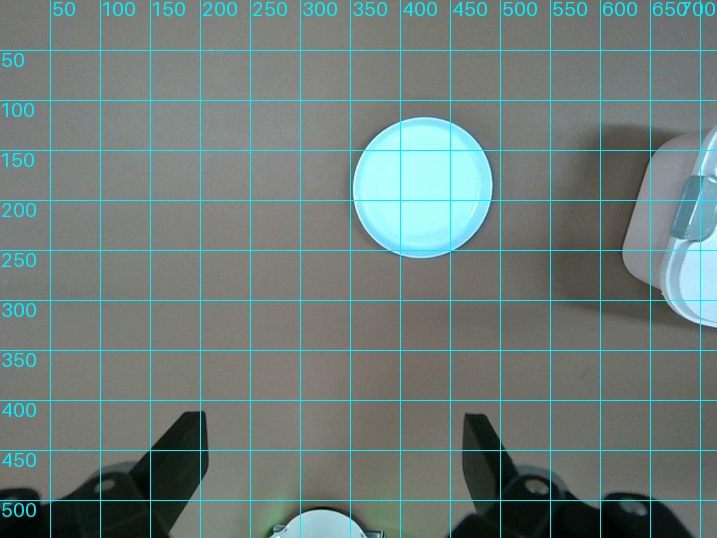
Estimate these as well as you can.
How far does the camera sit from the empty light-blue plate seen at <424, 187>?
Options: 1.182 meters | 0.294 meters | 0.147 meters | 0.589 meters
0.589 meters
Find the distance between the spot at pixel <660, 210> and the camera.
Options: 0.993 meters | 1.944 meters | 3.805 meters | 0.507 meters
0.507 meters
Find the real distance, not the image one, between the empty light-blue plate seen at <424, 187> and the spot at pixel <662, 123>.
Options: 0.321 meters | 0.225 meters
0.321 meters
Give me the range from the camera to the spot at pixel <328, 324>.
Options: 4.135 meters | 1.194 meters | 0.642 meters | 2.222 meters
0.642 meters
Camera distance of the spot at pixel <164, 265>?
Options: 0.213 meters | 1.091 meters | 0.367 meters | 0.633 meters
0.633 meters
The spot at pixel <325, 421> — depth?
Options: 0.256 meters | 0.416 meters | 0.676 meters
0.676 meters
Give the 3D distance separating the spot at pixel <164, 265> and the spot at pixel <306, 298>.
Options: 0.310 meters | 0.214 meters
0.214 meters
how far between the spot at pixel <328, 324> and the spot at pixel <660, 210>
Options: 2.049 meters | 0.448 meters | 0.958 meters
0.448 meters
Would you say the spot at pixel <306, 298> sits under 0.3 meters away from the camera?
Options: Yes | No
No
